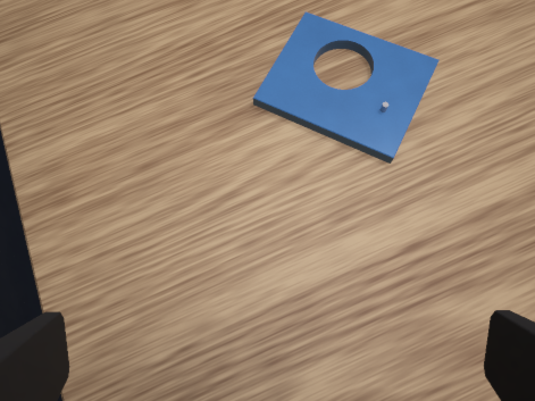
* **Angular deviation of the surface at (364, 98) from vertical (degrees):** 90 deg
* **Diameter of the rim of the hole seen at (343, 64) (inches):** 1.7 in
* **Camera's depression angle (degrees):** 71 deg
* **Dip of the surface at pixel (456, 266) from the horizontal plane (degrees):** 0 deg
